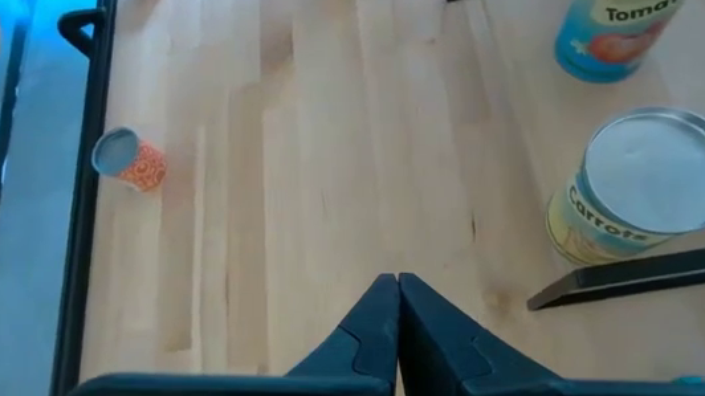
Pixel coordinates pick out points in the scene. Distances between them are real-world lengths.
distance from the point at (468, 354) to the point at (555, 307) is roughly 16.1 inches
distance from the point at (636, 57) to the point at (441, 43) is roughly 11.0 inches
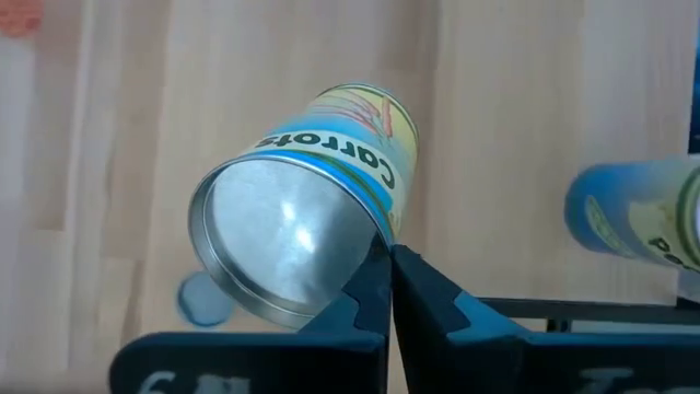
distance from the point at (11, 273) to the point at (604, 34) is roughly 24.4 inches
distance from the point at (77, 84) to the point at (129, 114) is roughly 2.6 inches
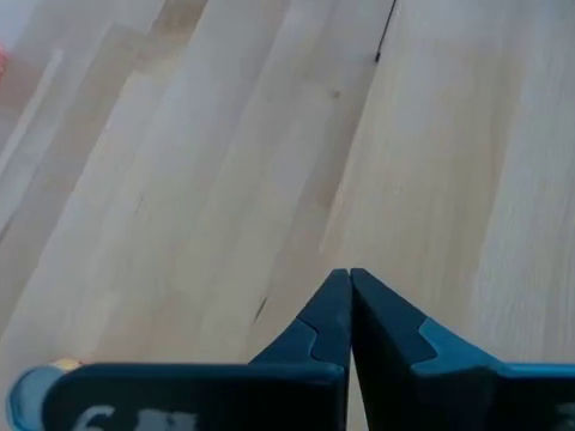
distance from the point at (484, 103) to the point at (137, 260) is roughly 14.1 inches
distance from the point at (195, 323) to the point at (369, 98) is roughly 11.0 inches
